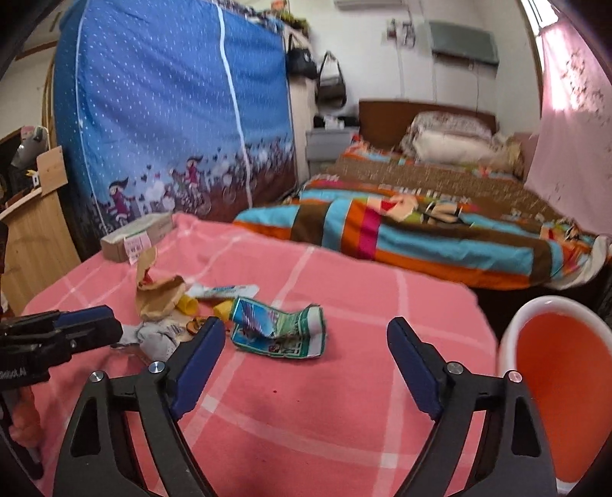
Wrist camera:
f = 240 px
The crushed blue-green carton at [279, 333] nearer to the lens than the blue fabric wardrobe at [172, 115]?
Yes.
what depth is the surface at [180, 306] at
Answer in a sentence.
The estimated depth of the surface at [180, 306] from the camera is 181 mm.
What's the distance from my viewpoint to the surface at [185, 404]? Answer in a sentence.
The distance from the camera to the surface at [185, 404] is 61 mm.
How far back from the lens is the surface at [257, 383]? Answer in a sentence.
The surface at [257, 383] has a depth from the camera of 128 mm.
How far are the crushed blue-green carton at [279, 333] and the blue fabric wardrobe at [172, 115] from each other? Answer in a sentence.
The direct distance between the crushed blue-green carton at [279, 333] and the blue fabric wardrobe at [172, 115] works out to 959 mm.
